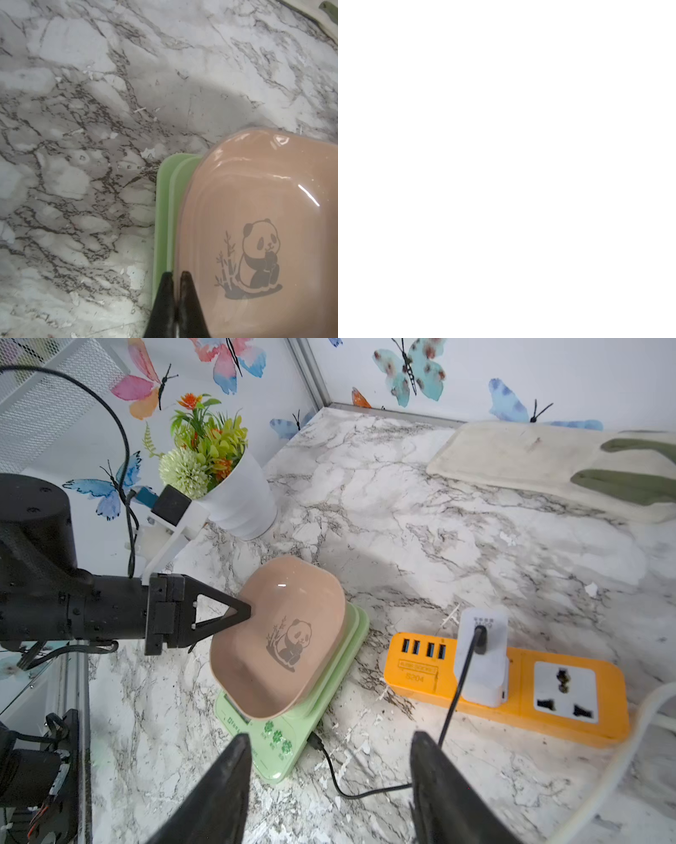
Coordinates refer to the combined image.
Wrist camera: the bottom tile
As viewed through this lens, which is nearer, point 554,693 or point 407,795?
point 554,693

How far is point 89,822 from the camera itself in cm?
34.6

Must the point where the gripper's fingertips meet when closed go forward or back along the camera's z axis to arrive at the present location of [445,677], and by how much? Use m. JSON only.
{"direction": "forward", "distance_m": 0.121}

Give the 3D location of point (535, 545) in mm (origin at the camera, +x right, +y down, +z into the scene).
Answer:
(197, -42, 295)

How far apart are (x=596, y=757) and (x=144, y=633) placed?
0.355 meters

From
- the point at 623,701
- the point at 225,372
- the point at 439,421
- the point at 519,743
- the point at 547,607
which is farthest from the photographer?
the point at 225,372

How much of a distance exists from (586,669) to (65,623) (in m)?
0.384

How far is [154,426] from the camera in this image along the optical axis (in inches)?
20.60

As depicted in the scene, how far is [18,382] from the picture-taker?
1.287 feet

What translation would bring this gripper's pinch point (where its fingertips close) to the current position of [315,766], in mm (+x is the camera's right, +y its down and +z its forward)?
(-18, 107, 177)

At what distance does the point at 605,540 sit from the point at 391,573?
0.196m

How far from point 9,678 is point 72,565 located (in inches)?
24.74

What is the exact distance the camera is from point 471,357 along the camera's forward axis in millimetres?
384

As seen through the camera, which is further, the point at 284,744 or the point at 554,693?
the point at 284,744

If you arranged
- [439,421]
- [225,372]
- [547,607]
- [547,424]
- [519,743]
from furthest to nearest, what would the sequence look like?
[225,372] > [439,421] > [547,424] > [547,607] > [519,743]

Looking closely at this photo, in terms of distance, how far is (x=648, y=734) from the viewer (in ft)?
0.672

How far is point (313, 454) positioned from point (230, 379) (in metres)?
0.226

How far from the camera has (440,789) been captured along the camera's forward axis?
0.074m

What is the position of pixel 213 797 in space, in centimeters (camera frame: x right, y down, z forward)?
(-3.0, 4.6, 6.6)

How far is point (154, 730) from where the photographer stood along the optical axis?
1.226ft

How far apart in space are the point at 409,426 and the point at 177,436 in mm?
355

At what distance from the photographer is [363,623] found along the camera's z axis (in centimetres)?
29.6

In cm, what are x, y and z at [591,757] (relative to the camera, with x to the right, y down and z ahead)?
(17.6, 10.8, 20.9)

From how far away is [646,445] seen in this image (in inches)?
10.95

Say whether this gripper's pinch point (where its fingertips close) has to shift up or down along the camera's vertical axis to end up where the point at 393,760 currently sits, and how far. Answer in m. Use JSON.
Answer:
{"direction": "down", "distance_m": 0.087}

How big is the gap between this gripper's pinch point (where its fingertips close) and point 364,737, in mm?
192

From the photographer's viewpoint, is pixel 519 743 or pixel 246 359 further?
pixel 246 359
